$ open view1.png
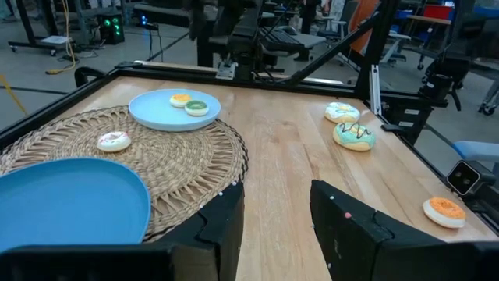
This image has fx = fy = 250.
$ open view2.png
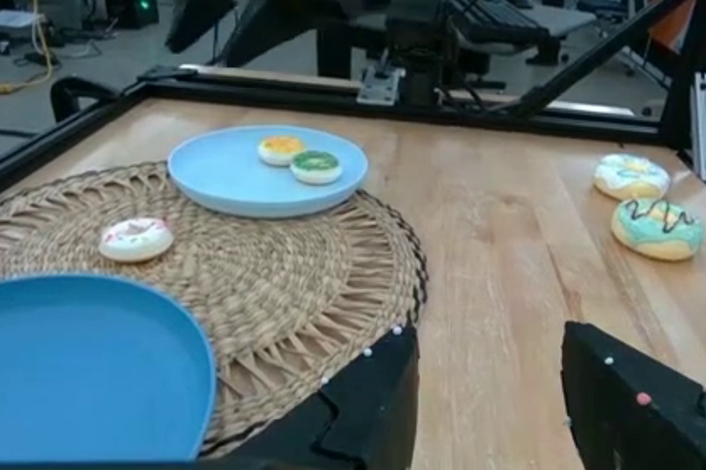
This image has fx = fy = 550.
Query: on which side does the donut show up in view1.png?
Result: right
